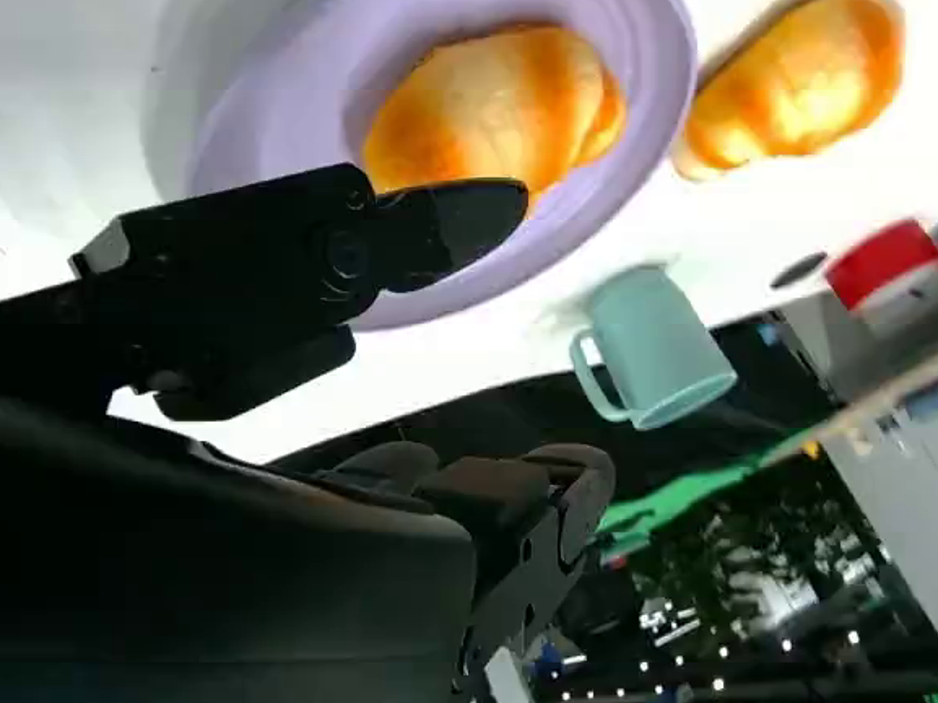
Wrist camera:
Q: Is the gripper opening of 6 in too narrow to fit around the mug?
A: no
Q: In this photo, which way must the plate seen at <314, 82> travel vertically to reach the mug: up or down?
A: down
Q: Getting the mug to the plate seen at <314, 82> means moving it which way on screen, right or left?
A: left
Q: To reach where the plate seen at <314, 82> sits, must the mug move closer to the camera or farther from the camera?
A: closer
